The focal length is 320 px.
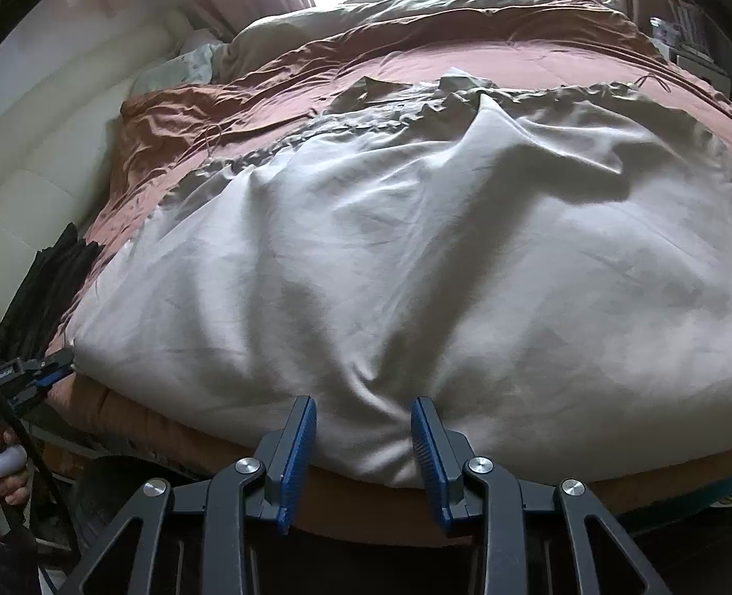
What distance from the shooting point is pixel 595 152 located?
0.549 feet

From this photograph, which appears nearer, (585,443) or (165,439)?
(585,443)

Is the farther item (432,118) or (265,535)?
(432,118)

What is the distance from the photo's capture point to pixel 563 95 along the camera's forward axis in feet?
0.72

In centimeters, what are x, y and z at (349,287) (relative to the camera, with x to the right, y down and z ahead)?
(-0.8, -0.5, 15.1)

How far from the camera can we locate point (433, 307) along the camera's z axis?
131 millimetres

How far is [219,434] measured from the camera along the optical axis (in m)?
0.14

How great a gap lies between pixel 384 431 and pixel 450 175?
13.4cm

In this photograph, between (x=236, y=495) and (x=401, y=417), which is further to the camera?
(x=401, y=417)

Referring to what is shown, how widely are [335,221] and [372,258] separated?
3.8 cm

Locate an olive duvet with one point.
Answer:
(419, 9)

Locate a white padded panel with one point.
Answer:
[33,159]

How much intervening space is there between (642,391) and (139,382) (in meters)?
0.25

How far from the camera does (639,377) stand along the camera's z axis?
8.5 centimetres

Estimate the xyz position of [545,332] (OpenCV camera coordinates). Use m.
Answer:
(0.069, 0.012, 0.110)

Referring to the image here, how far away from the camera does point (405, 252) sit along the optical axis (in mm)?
155

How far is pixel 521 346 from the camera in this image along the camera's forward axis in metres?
0.11

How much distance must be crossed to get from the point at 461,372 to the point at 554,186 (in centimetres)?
11.9

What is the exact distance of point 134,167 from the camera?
74.5 cm

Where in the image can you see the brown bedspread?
[185, 108]

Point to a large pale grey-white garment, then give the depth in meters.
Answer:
(394,232), 0.165 meters
